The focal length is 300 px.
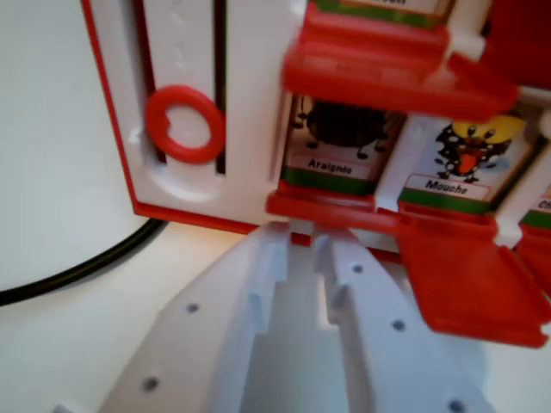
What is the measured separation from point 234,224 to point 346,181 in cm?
3.5

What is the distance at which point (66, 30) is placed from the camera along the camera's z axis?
0.367 feet

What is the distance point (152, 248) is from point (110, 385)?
0.05 m

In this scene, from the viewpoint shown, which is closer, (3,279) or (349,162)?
(349,162)

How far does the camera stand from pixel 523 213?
7.5cm

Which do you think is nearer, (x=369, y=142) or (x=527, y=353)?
(x=369, y=142)

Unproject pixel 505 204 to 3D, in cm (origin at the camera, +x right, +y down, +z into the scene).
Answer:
(5.7, 0.2, 7.5)

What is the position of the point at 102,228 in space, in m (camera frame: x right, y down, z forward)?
(-0.060, 0.011, 0.103)

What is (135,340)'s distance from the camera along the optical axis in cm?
9.9

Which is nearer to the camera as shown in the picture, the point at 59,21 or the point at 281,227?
the point at 281,227

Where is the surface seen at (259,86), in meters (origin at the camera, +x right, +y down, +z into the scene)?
(-0.004, -0.023, 0.062)

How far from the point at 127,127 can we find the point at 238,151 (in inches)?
1.06

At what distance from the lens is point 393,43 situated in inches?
2.12

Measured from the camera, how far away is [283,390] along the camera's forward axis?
9.6 centimetres

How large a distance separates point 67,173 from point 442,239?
121 mm

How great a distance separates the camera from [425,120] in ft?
0.21

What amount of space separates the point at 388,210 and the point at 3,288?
0.426 feet

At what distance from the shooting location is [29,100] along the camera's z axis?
0.11m

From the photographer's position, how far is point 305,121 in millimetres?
73

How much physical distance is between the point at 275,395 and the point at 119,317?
2.25 inches

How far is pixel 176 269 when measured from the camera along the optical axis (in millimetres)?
101
